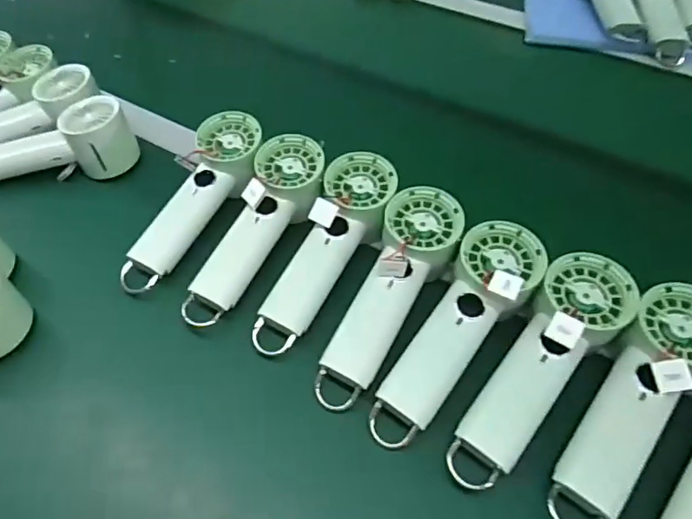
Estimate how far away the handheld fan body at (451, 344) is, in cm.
41.7
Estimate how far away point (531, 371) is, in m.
0.376
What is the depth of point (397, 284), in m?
0.417
